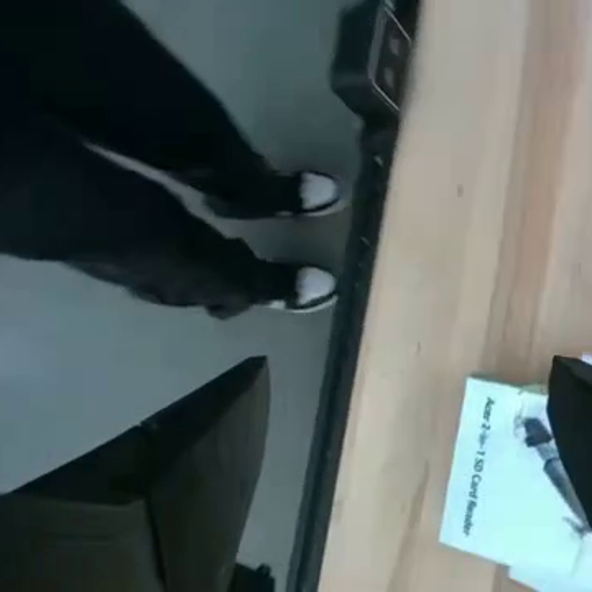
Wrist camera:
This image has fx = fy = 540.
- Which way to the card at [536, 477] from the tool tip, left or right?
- Right
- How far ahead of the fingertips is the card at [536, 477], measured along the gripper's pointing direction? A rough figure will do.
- 12 centimetres
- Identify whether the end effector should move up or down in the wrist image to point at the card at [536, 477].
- Down
